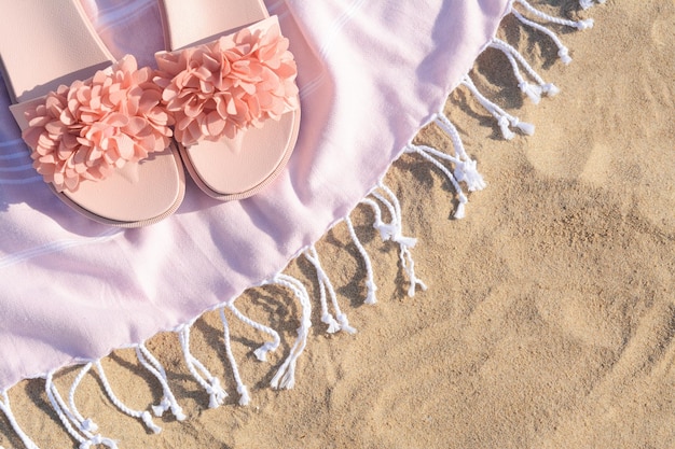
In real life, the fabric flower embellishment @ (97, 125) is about 10 centimetres long.
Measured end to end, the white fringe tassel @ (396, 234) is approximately 9 centimetres.
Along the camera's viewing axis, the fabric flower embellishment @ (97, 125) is 67 centimetres out.
